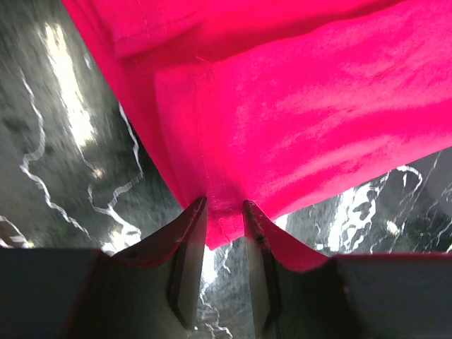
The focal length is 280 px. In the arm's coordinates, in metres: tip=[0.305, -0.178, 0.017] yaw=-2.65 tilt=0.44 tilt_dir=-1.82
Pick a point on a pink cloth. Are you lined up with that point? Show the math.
Pink cloth: at (278, 104)
Spot straight below the gripper: (219, 199)
Gap right in the picture ≈ 0.031 m
Gap up in the picture ≈ 0.051 m
Picture right, in the arm's axes = (cos(yaw), sin(yaw)) = (cos(-2.65), sin(-2.65)) = (-0.882, -0.472)
Picture up, in the arm's axes = (-sin(yaw), cos(yaw)) = (0.472, -0.882)
Move = gap right × picture right + gap up × picture up = 0.031 × (-0.882, -0.472) + 0.051 × (0.472, -0.882) = (-0.003, -0.060) m
Target = tip + move = (0.305, -0.178) + (-0.003, -0.060) = (0.302, -0.238) m
Distance to move = √((-0.003)² + (-0.060)²) = 0.060 m
Lined up (within 0.02 m)? 0.060 ≥ 0.02, so no
